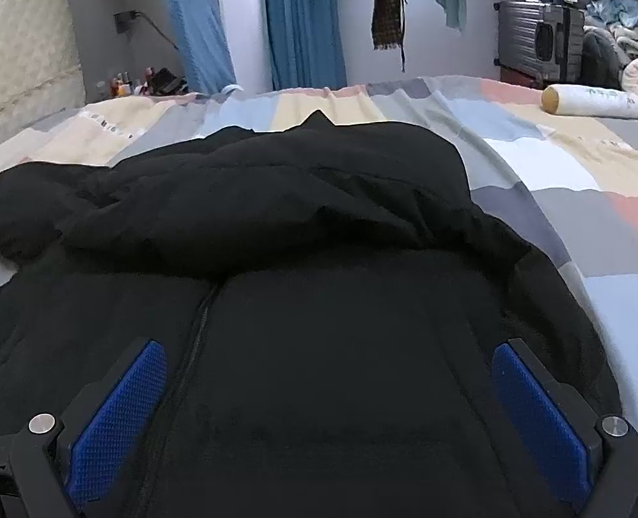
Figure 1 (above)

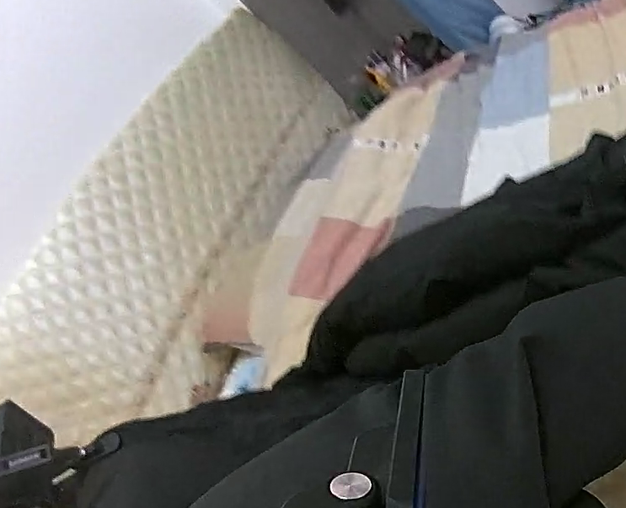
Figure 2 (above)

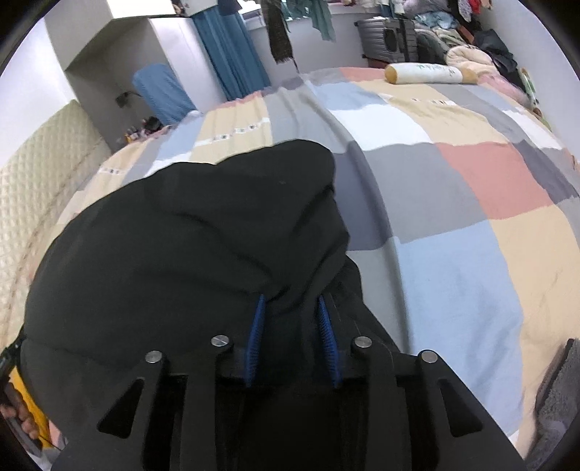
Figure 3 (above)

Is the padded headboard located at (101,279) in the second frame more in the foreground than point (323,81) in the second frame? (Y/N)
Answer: Y
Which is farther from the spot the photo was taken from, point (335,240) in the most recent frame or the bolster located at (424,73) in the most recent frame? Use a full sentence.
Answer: Between point (335,240) in the most recent frame and the bolster located at (424,73) in the most recent frame, the greater distance from the camera belongs to the bolster located at (424,73) in the most recent frame.
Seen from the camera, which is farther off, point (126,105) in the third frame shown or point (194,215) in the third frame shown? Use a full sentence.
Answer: Checking point (126,105) in the third frame shown against point (194,215) in the third frame shown, the farther from the camera turns out to be point (126,105) in the third frame shown.
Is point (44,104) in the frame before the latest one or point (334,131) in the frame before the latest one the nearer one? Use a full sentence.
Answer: Between point (44,104) in the frame before the latest one and point (334,131) in the frame before the latest one, the one more in the foreground is point (44,104) in the frame before the latest one.
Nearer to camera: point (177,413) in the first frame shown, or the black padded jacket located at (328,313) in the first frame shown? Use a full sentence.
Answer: In the depth comparison of point (177,413) in the first frame shown and the black padded jacket located at (328,313) in the first frame shown, the closer one is point (177,413) in the first frame shown.
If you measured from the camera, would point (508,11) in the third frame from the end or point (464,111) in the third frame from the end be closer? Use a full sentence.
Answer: Between point (508,11) in the third frame from the end and point (464,111) in the third frame from the end, the one more in the foreground is point (464,111) in the third frame from the end.
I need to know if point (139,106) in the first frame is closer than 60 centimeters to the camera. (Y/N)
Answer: N
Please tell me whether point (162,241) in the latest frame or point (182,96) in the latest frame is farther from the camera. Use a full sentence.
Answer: Of point (162,241) in the latest frame and point (182,96) in the latest frame, the one sitting further away is point (182,96) in the latest frame.
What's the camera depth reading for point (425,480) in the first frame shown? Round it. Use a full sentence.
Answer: By my estimate, point (425,480) in the first frame shown is 17 centimeters from the camera.
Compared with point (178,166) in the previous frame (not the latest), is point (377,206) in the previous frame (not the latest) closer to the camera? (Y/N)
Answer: Y
